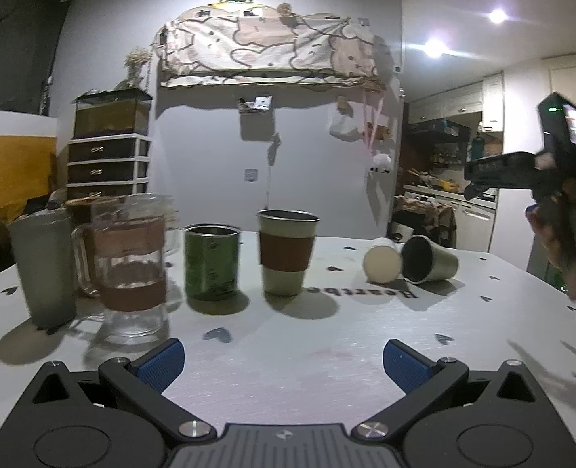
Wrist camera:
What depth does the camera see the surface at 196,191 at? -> Looks like 1.31m.
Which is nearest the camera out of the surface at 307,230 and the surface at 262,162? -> The surface at 307,230 is closer.
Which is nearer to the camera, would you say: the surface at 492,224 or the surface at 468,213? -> The surface at 492,224, it seems.
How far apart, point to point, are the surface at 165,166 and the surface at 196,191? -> About 0.19m apart.
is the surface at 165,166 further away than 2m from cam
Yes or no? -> No.
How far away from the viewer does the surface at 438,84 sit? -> Roughly 2.44m.
